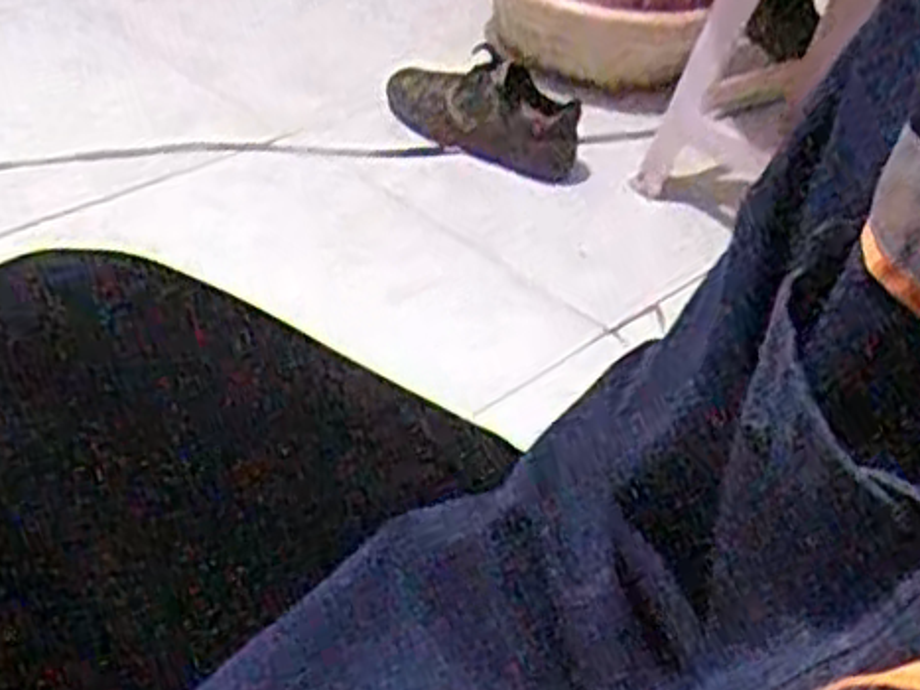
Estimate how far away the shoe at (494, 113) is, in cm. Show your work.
Edges: (389, 78), (578, 145)
Real size across the view ≈ 24.6 cm
Apparent size = √((578 - 389)² + (145 - 78)²) = 201 px
Focal length ≈ 1170 px
Distance from the camera = focal length · real size / apparent size = 1170 · 24.6 / 201 = 143.2 cm
